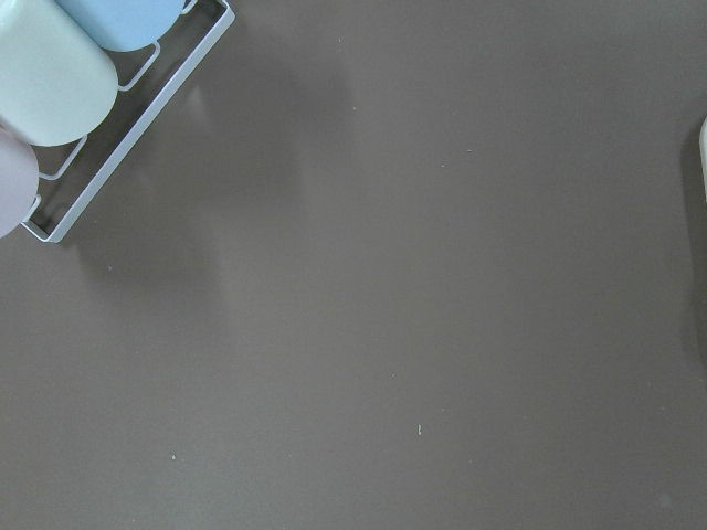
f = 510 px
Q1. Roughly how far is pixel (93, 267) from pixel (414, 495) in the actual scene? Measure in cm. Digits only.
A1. 29.5

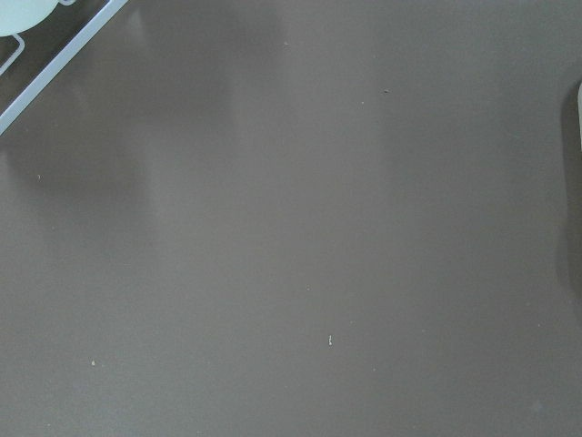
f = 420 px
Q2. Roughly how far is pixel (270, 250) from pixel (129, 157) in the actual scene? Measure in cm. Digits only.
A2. 13.4

